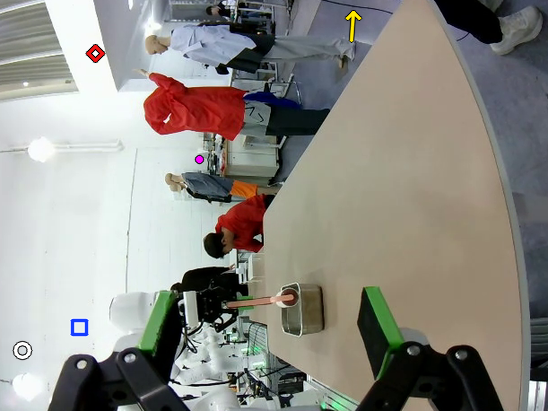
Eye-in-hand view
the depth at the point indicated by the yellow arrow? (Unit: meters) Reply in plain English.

Estimated at 2.36 m.

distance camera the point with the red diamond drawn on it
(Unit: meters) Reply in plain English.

I'd estimate 3.23 m.

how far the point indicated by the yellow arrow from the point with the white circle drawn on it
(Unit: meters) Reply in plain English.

That's roughly 5.83 m.

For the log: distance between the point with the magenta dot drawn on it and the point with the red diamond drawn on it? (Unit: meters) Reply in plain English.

~2.66 m

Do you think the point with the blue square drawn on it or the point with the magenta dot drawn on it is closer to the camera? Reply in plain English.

The point with the blue square drawn on it is closer.

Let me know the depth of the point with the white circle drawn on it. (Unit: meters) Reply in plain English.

It's roughly 3.38 m from the lens.

